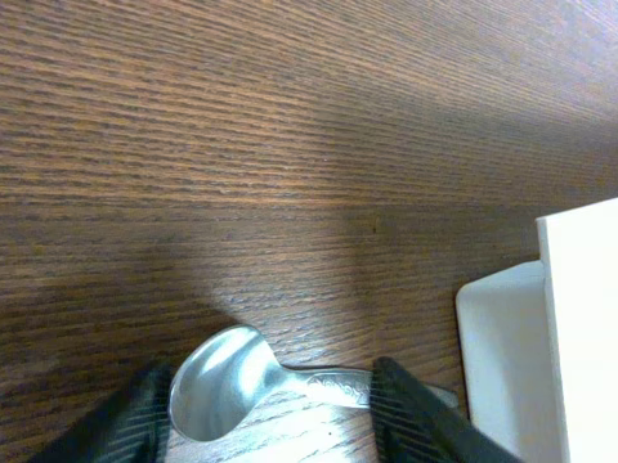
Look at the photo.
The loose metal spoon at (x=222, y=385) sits 10cm from the camera.
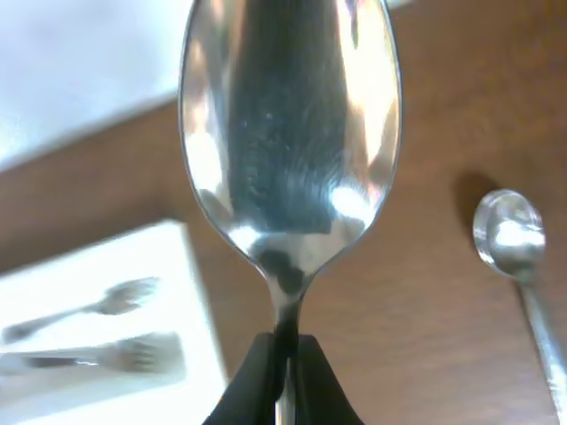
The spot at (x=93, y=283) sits 34cm from the camera.
